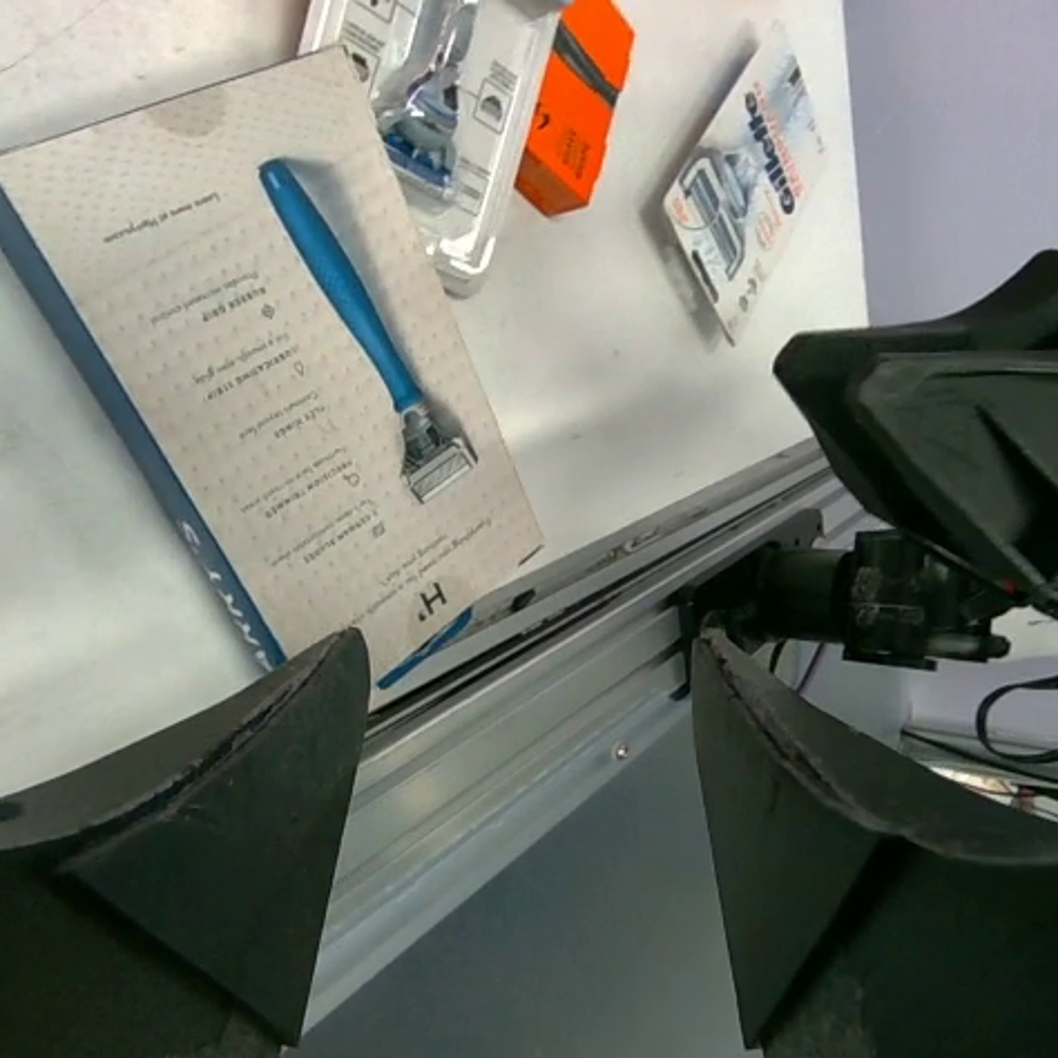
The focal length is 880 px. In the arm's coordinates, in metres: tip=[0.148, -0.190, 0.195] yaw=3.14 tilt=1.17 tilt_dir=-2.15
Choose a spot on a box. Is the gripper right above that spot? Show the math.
Box: pixel (137, 222)
Going straight down, the gripper lands at: (76, 597)
Gap right in the image ~ 0.000 m
Gap up in the image ~ 0.106 m
Image right, in the arm's axes = (cos(yaw), sin(yaw)) = (cos(3.14), sin(3.14)) = (-1.000, 0.002)
Image up, in the arm's axes = (-sin(yaw), cos(yaw)) = (-0.002, -1.000)
Move = gap right * image right + gap up * image up = 0.000 * (-1.000, 0.002) + 0.106 * (-0.002, -1.000) = (0.000, -0.106) m
Target = tip + move = (0.148, -0.190) + (0.000, -0.106) = (0.148, -0.296) m
Distance to move = sqrt(0.000**2 + (-0.106)**2) = 0.106 m
Lined up (within 0.02 m)? 0.106 >= 0.02, so no
